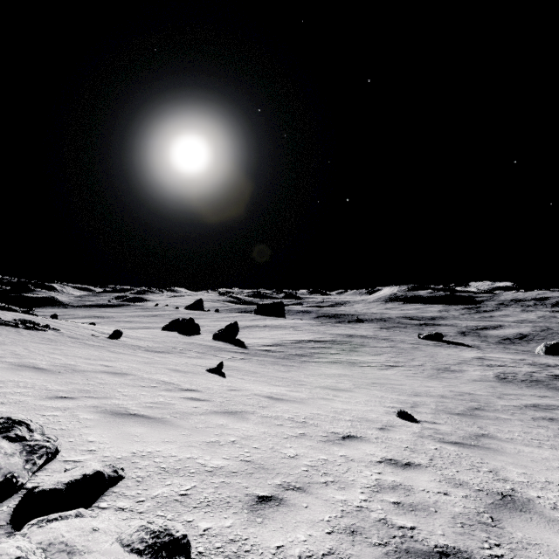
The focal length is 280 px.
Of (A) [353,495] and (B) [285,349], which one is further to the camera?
(B) [285,349]

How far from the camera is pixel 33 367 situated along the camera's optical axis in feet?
21.5

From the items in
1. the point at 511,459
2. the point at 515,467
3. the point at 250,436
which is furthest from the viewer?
the point at 511,459

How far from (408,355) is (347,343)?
7.38 meters

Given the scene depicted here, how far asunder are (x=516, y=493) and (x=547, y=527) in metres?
0.80

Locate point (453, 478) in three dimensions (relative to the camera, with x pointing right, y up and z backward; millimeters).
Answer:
(2242, -2556, -3596)

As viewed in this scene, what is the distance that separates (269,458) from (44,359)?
7.64 metres

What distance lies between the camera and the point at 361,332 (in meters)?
45.1

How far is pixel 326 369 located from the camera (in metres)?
17.0

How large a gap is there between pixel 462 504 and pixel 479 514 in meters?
0.18

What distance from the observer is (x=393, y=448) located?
4488 millimetres

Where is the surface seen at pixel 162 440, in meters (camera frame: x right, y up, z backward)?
(-1.42, -1.95, -3.38)

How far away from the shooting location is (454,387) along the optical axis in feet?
46.2

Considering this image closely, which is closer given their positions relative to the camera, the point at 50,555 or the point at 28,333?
the point at 50,555

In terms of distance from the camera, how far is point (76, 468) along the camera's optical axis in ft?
7.26

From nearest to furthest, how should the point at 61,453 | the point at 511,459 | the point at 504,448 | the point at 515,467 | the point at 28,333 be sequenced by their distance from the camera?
the point at 61,453, the point at 515,467, the point at 511,459, the point at 504,448, the point at 28,333

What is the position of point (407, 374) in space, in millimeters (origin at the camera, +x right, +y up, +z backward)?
(7997, -5923, -17469)

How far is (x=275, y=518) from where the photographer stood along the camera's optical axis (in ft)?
7.04

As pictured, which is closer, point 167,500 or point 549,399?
point 167,500

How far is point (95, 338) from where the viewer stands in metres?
15.8

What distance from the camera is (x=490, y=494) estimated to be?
325cm

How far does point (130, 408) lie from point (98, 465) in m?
2.54

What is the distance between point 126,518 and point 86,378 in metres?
5.73
